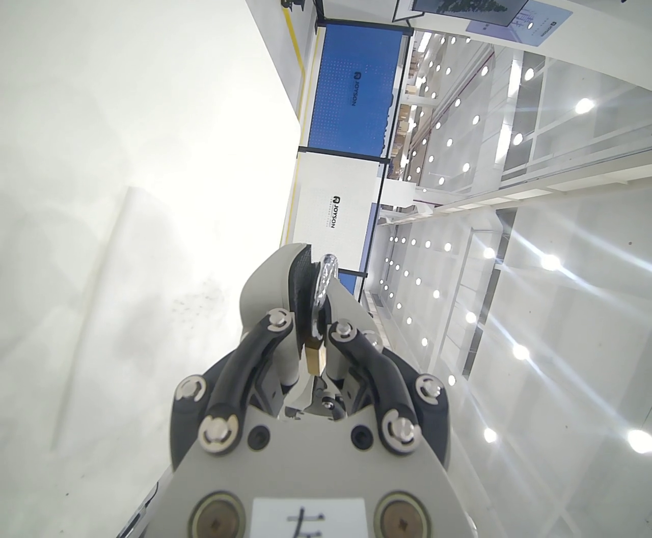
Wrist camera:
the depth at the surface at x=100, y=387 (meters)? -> 0.18 meters.
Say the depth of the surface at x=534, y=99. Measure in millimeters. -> The depth is 3565 millimeters.
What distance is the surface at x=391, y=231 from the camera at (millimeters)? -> The depth is 6689 millimeters.
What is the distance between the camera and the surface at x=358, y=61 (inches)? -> 104 inches.
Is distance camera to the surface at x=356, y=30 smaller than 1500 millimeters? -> No.
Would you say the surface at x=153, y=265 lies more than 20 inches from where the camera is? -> No.
